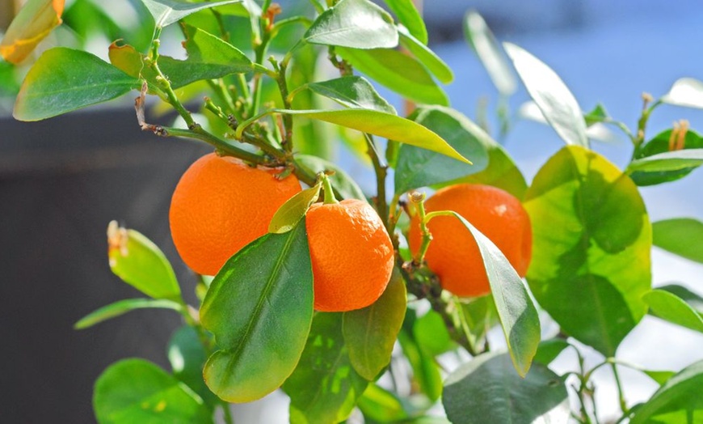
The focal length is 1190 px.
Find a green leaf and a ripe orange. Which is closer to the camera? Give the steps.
Green leaf: pixel (589, 248), depth ≈ 42.1 cm
Ripe orange: pixel (224, 209), depth ≈ 36.2 cm
Depths: 36.2 < 42.1
Answer: ripe orange
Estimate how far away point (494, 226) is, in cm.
39.8
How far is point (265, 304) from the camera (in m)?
0.35
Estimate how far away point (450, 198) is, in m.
0.41
